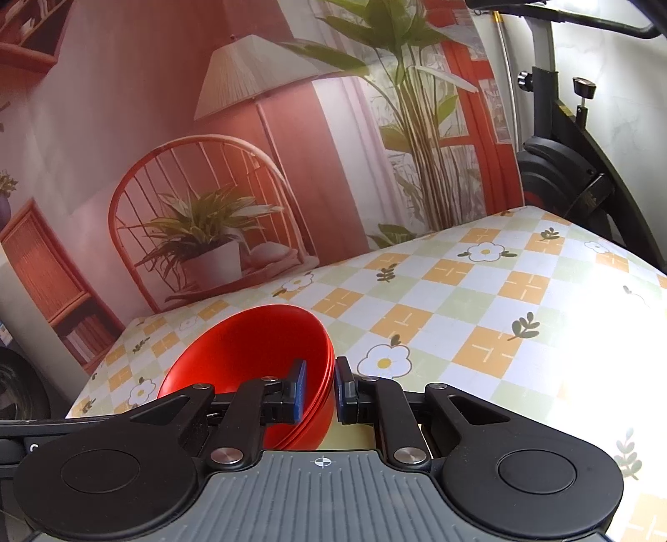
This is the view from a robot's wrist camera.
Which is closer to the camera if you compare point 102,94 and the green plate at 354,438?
green plate at 354,438
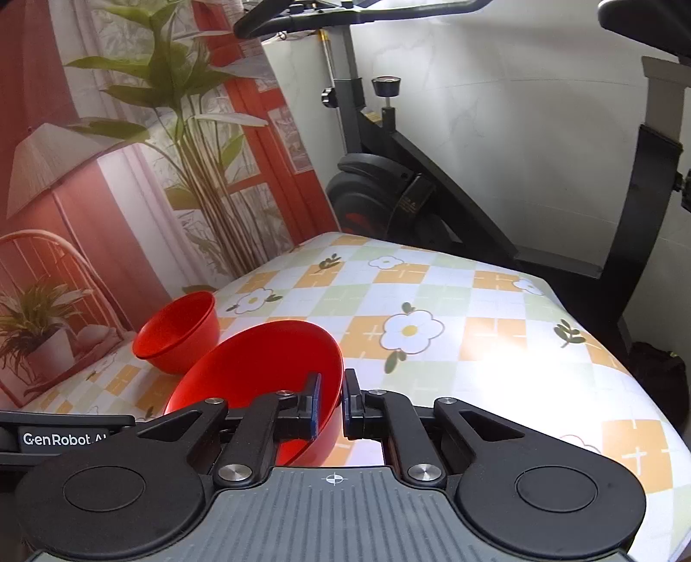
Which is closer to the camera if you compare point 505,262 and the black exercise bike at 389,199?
point 505,262
